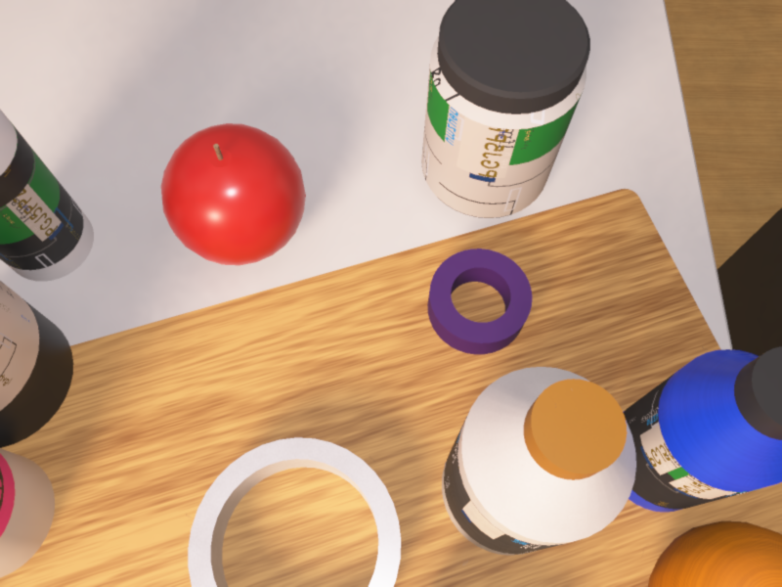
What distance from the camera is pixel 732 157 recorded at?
3.864 ft

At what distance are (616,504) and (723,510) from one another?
13.5 cm

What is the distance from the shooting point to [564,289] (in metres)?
0.39

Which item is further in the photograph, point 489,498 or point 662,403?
point 662,403

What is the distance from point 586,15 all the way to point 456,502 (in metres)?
0.35

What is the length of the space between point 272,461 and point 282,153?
0.15m

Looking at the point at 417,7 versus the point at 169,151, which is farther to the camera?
the point at 417,7

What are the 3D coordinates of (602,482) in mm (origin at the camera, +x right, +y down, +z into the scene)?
(71, 64, 231)

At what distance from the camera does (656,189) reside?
41.5 centimetres

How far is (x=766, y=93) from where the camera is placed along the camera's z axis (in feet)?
4.04

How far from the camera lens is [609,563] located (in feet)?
1.08

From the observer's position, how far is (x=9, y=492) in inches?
11.73

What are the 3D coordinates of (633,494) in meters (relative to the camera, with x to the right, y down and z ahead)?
(0.118, 0.097, 0.332)

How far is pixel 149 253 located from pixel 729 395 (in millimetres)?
306

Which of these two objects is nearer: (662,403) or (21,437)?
(662,403)

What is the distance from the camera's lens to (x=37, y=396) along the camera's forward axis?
33.6cm

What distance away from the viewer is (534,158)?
0.35 meters
